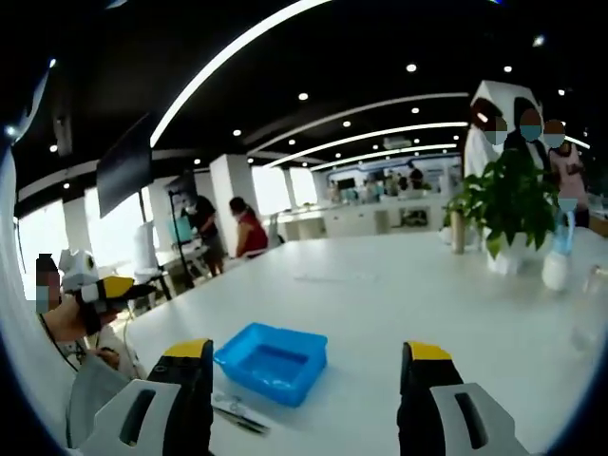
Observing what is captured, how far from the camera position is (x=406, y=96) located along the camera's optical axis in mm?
2423

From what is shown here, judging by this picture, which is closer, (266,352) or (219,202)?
(266,352)

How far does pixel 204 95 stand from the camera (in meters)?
1.837

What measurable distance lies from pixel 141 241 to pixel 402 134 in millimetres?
5534

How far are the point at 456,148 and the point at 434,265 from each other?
550.3 cm

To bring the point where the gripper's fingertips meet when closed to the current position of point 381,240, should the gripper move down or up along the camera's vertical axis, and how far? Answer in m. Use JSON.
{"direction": "up", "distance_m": 0.079}

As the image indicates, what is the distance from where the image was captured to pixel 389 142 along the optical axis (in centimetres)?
441.6

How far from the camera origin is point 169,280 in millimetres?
2262

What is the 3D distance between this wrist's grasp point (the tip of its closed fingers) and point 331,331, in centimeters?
29.0

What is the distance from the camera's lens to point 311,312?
18.68 inches

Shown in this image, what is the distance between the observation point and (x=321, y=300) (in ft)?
1.717

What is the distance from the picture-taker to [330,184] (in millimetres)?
5289

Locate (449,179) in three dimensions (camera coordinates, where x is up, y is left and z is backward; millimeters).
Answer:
(955, -2101, -2286)

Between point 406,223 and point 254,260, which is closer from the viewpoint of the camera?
point 254,260

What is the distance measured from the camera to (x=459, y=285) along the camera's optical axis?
402 millimetres

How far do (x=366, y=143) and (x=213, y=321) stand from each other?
5510 millimetres

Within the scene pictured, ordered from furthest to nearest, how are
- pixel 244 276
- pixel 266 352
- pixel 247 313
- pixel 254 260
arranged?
1. pixel 254 260
2. pixel 244 276
3. pixel 247 313
4. pixel 266 352

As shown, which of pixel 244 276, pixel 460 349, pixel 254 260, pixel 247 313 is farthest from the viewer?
pixel 254 260

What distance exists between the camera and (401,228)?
382.8 cm

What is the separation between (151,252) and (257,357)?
29.47 inches

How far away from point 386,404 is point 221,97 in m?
3.109

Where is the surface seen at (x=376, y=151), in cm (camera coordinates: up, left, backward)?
(252.4, -191.7, -483.0)

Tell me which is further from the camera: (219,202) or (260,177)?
(260,177)

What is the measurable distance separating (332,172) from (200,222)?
4.059m

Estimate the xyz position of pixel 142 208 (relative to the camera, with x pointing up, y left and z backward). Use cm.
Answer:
(18.5, 84.6, -77.2)

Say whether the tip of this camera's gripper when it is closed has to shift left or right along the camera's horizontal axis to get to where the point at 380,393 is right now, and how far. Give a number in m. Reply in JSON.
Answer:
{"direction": "right", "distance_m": 0.099}

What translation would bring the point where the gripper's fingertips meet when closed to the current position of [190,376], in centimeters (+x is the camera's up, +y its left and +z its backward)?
(0.0, 5.8, 5.9)
